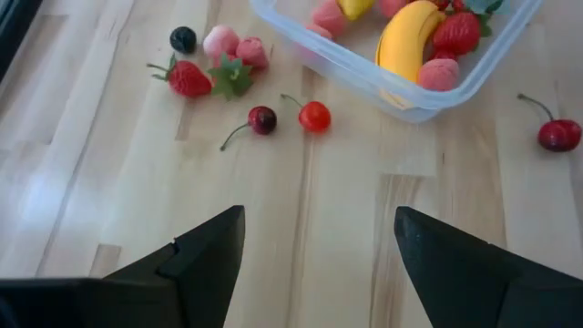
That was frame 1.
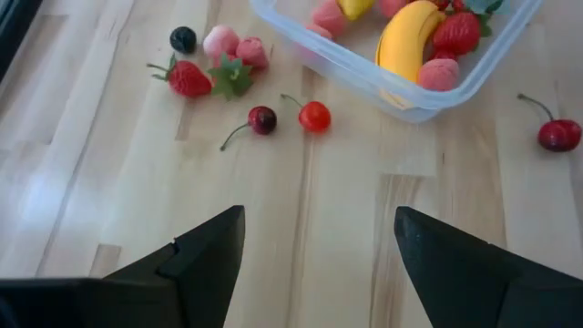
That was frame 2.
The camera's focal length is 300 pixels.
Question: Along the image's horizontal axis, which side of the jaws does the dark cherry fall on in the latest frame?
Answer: Right.

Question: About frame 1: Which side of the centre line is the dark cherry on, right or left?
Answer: Right.

